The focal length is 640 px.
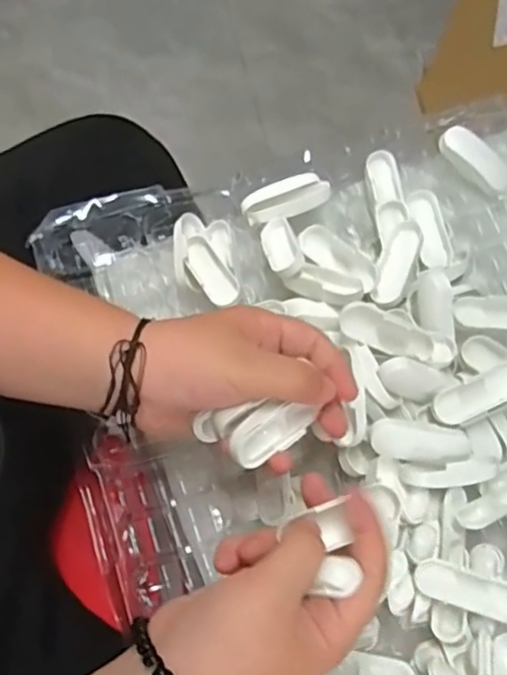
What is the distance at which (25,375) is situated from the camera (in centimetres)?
35.4

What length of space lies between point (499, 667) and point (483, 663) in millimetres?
12

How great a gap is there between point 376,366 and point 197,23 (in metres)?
1.23

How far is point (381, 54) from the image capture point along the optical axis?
4.501 feet

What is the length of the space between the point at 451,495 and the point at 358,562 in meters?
0.14

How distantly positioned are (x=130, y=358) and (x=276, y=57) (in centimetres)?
122.2

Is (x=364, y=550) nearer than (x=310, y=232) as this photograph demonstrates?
Yes

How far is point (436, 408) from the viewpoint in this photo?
17.35 inches

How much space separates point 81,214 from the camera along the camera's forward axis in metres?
0.49

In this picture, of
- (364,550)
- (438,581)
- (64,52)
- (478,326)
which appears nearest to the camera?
(364,550)

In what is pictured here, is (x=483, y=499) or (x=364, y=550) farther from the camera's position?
(x=483, y=499)

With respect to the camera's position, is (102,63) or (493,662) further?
(102,63)

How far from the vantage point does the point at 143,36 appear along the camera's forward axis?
1.42 m

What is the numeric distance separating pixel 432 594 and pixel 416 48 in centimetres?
121.0

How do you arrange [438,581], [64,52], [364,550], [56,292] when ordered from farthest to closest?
[64,52], [438,581], [56,292], [364,550]

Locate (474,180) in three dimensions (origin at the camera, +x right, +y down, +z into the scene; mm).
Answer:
(173, -120, 539)

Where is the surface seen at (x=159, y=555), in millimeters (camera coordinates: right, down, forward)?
(-61, 143, 404)

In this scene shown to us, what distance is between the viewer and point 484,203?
0.55 metres

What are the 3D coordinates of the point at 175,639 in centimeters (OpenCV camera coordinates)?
(-3.6, 14.1, 28.4)

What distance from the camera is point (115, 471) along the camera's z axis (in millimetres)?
422

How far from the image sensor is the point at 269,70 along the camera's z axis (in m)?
1.41

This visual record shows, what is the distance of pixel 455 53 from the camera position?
1.18 meters

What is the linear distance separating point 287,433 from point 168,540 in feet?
0.39
